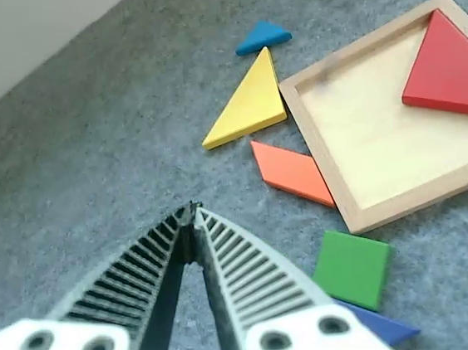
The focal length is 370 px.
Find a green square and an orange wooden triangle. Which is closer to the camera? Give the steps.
Green square: at (351, 266), depth ≈ 20.3 cm
Orange wooden triangle: at (290, 171), depth ≈ 24.4 cm
Comparison: 20.3 < 24.4
Closer: green square
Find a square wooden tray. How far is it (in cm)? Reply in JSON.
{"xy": [390, 157], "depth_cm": 22.5}
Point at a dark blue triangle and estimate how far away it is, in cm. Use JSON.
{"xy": [266, 34], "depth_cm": 30.6}
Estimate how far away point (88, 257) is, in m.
0.307
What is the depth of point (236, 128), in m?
0.279
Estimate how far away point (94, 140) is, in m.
0.366
